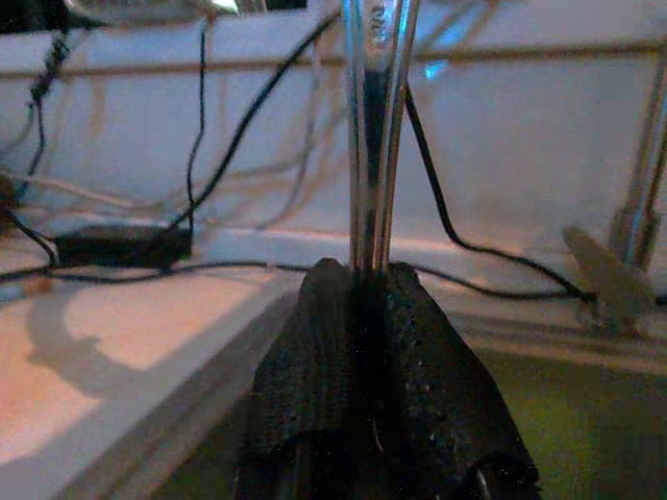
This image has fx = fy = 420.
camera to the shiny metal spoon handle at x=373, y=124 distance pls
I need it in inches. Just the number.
3.0

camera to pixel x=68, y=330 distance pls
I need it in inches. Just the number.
12.6

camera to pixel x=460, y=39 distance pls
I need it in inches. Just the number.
12.4

